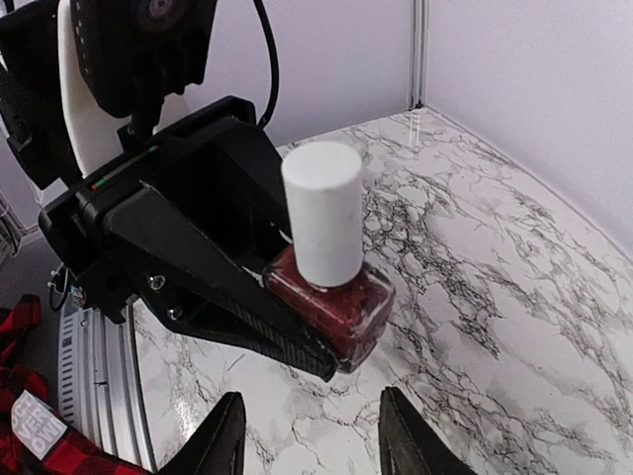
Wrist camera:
Depth reading at the point at (117, 237)? 0.092 metres
please estimate depth for the point at (524, 349) 0.323 metres
How far does the point at (120, 352) lie from the point of view of this shot? 0.375 metres
So how far away from us is the point at (161, 260) in this picture? 0.094 metres
ok so the point at (553, 81) and the point at (325, 119), which one is further away from the camera in this shot The point at (325, 119)
Judge whether the point at (510, 116) lies more than 0.8 metres away from the camera. (yes/no) No
Please estimate how far the point at (161, 260) lies from the point at (510, 116). 0.694 metres
Based on this photo, what's the distance between the point at (120, 352) and the point at (325, 119)? 0.634 metres
